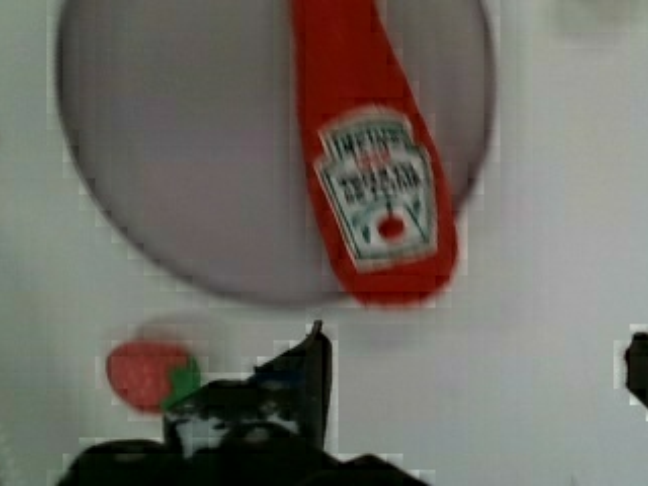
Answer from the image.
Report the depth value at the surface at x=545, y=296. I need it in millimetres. The depth is 355 mm.
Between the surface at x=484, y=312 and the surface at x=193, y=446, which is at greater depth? It would be the surface at x=484, y=312.
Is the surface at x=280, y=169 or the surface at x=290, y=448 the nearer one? The surface at x=290, y=448 is the nearer one.
